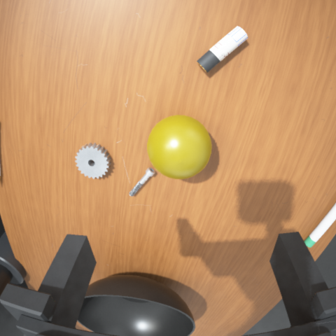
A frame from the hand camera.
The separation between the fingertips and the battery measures 16.1cm.
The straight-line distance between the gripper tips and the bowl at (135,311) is 36.3cm.
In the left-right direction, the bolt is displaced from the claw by 4.1cm left.
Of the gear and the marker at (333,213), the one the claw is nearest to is the gear.
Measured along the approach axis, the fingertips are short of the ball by 8.7cm.
